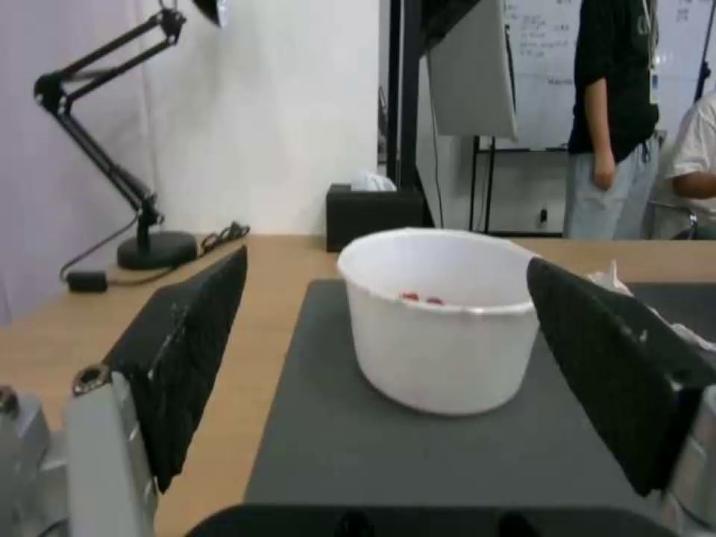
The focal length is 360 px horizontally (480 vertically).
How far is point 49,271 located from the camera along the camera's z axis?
2.980ft

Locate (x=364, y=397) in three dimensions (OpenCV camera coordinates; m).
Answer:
(0.008, 0.104, 0.385)

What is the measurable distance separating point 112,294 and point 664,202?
7.736 ft

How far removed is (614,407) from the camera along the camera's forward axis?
0.090m

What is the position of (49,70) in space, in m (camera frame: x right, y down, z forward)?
(-0.688, -0.330, 0.805)

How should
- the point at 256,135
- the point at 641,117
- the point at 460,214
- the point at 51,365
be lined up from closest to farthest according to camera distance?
the point at 51,365, the point at 256,135, the point at 641,117, the point at 460,214

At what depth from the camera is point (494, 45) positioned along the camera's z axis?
5.371 ft

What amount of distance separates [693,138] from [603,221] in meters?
0.545

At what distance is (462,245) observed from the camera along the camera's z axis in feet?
1.631

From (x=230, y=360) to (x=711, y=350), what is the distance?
0.592m

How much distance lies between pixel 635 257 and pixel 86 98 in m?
1.226

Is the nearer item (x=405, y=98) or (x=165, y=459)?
(x=165, y=459)

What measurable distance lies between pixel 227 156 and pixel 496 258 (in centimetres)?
65.4

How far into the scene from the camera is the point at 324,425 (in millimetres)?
354

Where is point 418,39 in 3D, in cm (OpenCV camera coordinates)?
(15.6, -43.4, 91.6)

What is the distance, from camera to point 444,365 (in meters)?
0.330

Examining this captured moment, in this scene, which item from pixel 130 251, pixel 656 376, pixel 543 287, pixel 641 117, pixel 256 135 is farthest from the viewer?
pixel 641 117

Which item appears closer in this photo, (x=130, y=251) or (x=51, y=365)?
(x=51, y=365)

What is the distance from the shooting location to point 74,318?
52.6 centimetres

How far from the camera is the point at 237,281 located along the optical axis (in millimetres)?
123

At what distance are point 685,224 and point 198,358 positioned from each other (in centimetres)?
234.3

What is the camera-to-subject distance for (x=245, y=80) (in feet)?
2.707

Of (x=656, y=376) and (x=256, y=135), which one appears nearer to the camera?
(x=656, y=376)
